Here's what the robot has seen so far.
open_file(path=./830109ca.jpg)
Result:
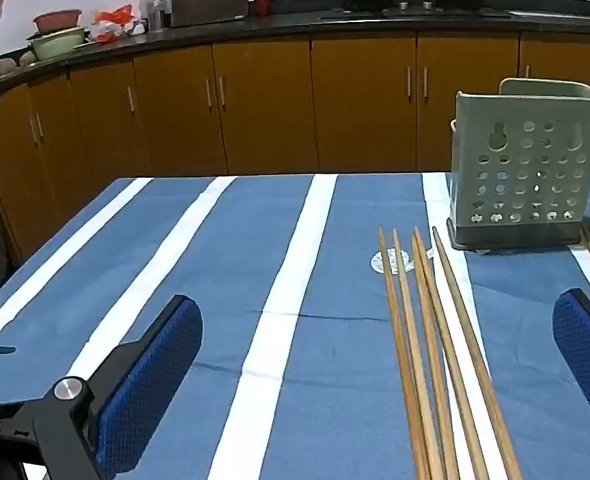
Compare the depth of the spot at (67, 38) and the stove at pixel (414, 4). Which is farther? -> Probably the spot at (67, 38).
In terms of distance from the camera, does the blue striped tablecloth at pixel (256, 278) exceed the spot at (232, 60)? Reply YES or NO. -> NO
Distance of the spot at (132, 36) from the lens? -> I'd say 184 centimetres.
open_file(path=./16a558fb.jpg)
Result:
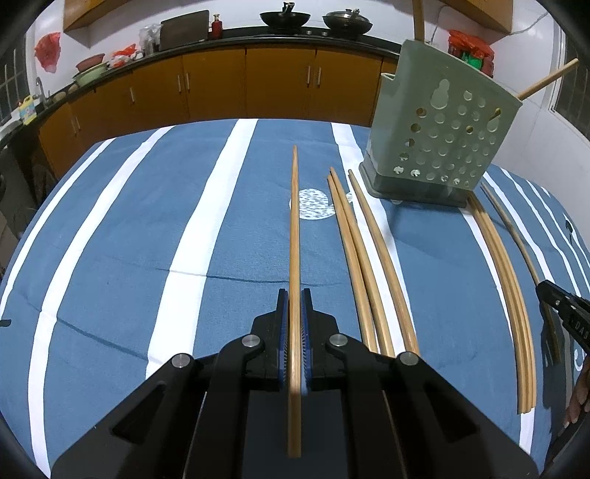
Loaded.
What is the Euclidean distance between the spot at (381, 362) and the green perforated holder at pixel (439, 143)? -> Looks like 17 centimetres.
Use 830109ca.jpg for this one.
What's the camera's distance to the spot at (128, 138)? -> Close to 174 centimetres.
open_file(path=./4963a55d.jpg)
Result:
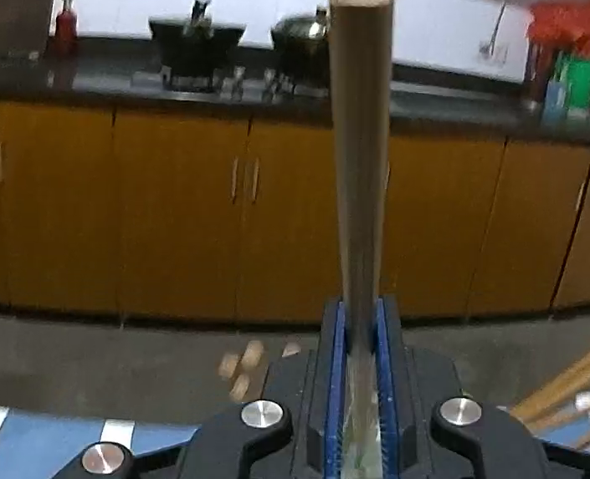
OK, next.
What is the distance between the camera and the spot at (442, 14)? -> 185 centimetres from the camera.
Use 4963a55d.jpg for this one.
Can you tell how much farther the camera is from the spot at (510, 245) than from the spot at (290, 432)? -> Approximately 159 centimetres.
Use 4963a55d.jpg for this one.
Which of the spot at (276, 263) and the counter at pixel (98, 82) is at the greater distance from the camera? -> The spot at (276, 263) lies farther out.
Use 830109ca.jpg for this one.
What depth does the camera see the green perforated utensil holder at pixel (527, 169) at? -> About 31 centimetres.
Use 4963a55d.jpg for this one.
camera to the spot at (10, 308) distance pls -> About 156 centimetres.
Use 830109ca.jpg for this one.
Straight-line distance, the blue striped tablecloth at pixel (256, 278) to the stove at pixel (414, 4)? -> The distance is about 152 centimetres.
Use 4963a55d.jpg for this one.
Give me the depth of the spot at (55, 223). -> I'd estimate 142 centimetres.
